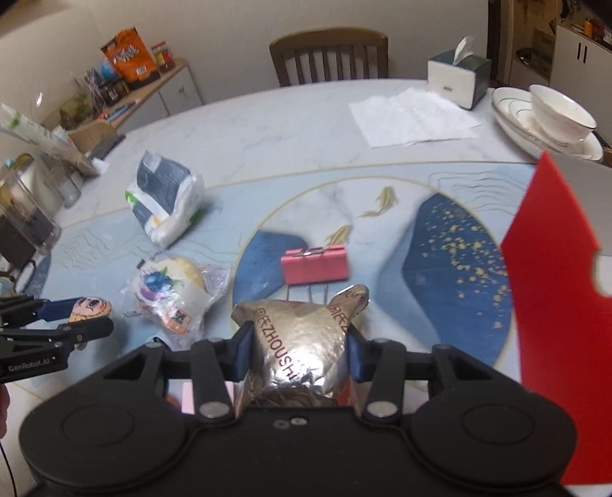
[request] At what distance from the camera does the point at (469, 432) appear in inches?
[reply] About 1.7 in.
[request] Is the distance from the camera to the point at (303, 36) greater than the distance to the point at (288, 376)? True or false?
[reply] True.
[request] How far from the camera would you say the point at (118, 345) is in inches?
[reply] About 9.0 in.
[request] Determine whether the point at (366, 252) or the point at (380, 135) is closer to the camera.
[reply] The point at (366, 252).
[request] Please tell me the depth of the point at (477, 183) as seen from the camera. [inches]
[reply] About 10.5 in.
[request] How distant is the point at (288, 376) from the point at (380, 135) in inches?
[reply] About 13.2 in.
